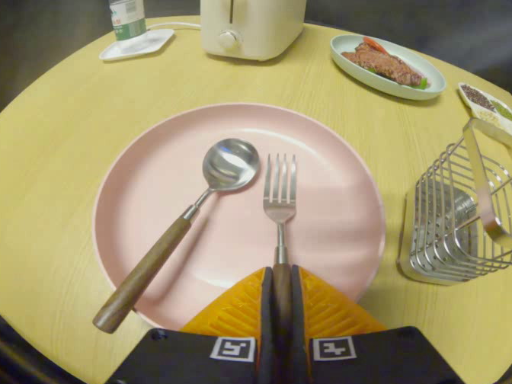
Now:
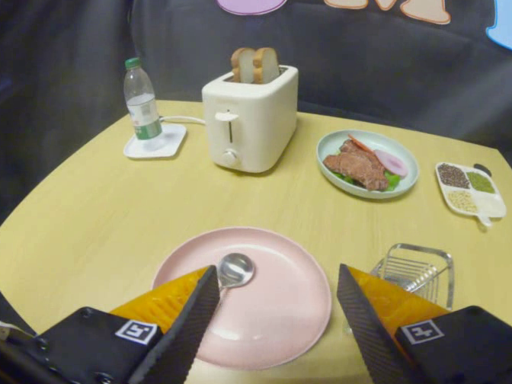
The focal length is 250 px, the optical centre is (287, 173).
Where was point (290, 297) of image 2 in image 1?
[315, 199]
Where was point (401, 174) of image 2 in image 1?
[428, 80]
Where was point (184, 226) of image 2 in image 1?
[162, 114]
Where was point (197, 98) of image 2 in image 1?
[188, 17]
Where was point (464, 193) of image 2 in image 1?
[492, 115]
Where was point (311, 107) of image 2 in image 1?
[317, 23]
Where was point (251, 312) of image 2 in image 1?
[254, 224]
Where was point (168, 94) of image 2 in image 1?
[157, 12]
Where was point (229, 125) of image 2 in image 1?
[231, 1]
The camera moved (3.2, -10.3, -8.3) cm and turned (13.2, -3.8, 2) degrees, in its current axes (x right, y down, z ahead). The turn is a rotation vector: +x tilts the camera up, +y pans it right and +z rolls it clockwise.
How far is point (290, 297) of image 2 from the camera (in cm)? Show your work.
In image 1: (315, 199)
Lens distortion: too large to triangulate
Estimated depth ≈ 26.1 cm
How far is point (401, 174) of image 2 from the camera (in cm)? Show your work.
In image 1: (428, 80)
Lens distortion: too large to triangulate
Estimated depth ≈ 43.5 cm
